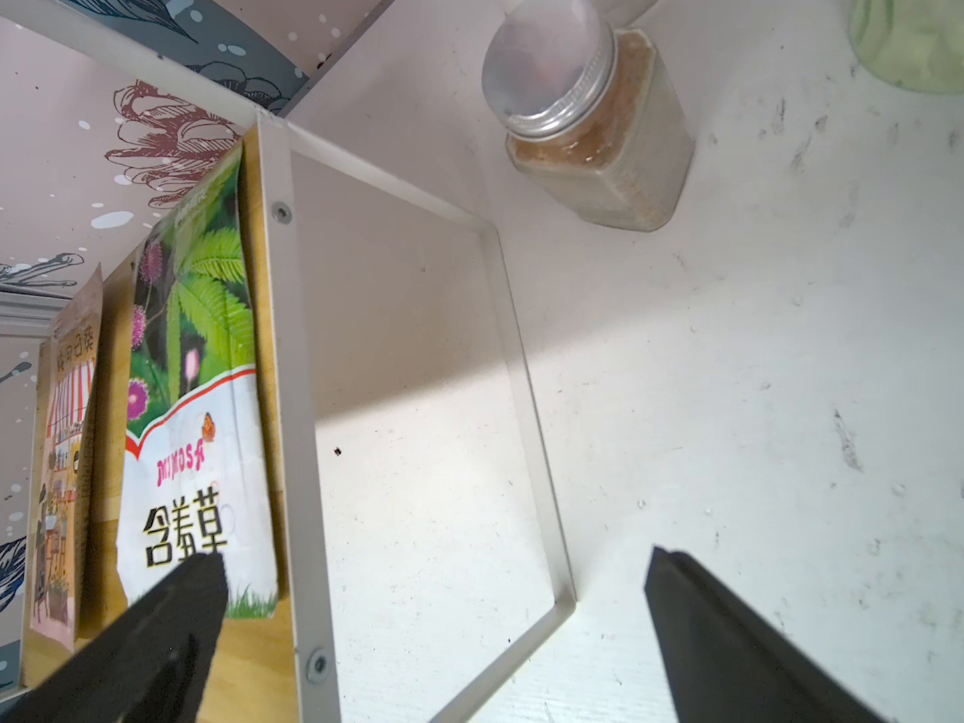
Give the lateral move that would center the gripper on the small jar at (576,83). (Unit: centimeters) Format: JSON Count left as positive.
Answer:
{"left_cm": -4}
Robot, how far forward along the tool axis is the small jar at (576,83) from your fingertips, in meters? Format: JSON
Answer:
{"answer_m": 0.09}
